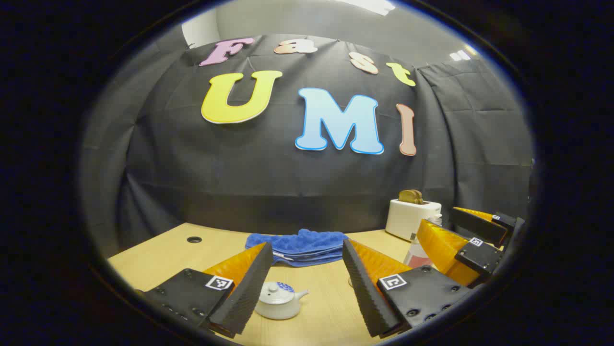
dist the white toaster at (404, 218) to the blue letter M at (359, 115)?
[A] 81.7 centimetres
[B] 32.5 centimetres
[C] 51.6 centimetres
[C] 51.6 centimetres
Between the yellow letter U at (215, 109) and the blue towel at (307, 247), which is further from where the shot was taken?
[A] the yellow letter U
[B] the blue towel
[A] the yellow letter U
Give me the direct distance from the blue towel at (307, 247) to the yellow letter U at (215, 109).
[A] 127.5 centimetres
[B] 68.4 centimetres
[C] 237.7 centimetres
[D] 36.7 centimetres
[B] 68.4 centimetres
